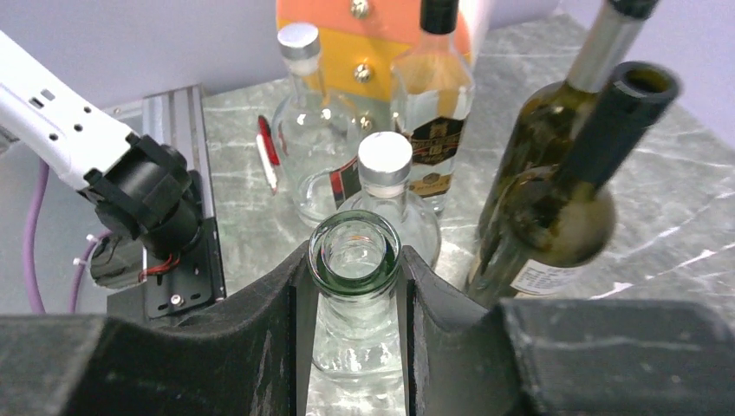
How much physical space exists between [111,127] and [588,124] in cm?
36.6

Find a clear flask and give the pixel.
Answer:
[303, 130]

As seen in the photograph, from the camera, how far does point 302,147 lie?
35.9 cm

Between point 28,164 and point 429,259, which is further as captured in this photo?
point 28,164

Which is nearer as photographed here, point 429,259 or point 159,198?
point 429,259

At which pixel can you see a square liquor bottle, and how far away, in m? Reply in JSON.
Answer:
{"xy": [433, 104], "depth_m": 0.327}

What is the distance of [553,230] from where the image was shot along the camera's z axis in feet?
0.762

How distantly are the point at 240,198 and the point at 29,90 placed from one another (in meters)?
0.242

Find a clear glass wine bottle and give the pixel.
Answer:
(355, 253)

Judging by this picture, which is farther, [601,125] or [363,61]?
[363,61]

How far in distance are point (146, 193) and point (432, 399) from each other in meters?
0.357

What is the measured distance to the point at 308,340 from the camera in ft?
0.389

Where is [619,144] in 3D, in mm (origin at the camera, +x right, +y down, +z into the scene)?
(120, -30, 182)

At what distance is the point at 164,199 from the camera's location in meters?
0.359

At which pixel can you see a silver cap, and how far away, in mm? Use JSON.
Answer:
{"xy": [386, 174], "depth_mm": 218}

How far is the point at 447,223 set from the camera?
0.468 meters

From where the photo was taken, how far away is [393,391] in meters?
0.361

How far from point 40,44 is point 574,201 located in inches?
26.84

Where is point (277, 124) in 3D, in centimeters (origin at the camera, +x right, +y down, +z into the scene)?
(-9.3, -7.9, 36.1)

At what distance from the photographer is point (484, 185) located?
49.9 centimetres

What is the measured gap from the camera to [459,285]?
0.421m
